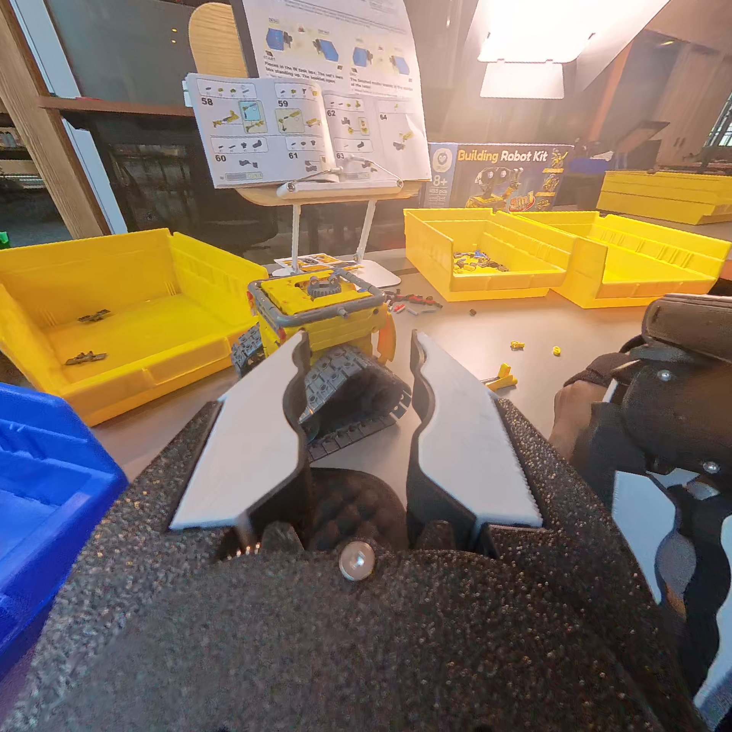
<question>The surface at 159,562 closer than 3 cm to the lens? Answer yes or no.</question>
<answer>no</answer>
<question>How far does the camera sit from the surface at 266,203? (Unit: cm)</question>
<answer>about 44.7 cm</answer>
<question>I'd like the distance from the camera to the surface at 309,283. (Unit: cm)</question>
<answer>about 27.7 cm</answer>
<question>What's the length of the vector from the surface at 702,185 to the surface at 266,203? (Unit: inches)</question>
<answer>about 41.1 in</answer>
